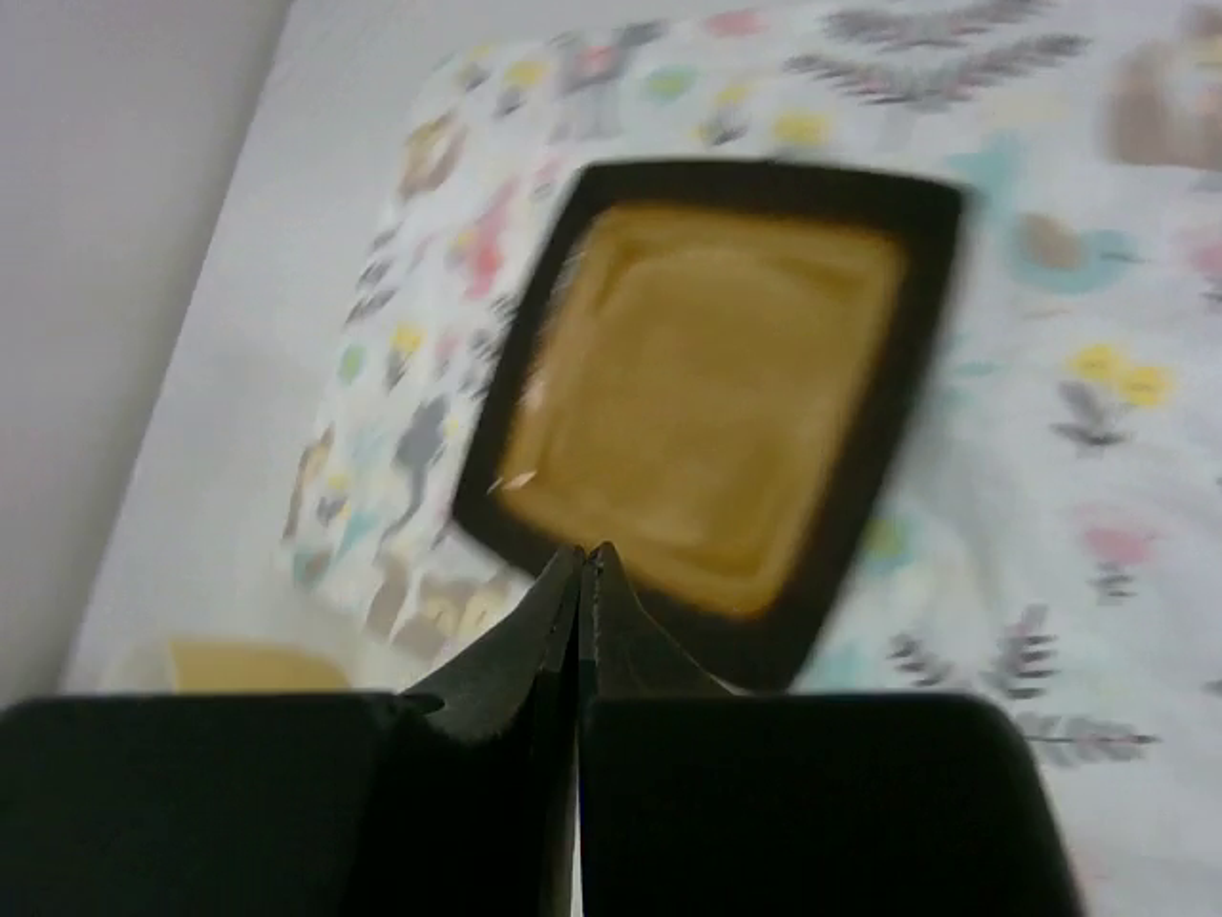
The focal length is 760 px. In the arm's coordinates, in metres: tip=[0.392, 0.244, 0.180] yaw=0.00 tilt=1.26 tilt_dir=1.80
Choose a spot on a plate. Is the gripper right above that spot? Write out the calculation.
Plate: pixel (716, 402)
Spot straight below the gripper: (857, 621)
Error right in the picture: about -0.046 m
Error up in the picture: about 0.093 m
Picture right, in the arm's axes = (cos(yaw), sin(yaw)) = (cos(0.00), sin(0.00)) = (1.000, 0.000)
Picture up, in the arm's axes = (-sin(yaw), cos(yaw)) = (0.000, 1.000)
Move = error right * picture right + error up * picture up = -0.046 * (1.000, 0.000) + 0.093 * (0.000, 1.000) = (-0.046, 0.093) m
Target = tip + move = (0.392, 0.244) + (-0.046, 0.093) = (0.346, 0.337) m
Distance to move = sqrt((-0.046)^2 + 0.093^2) = 0.104 m
Lined up (within 0.02 m)? 0.104 >= 0.02, so no
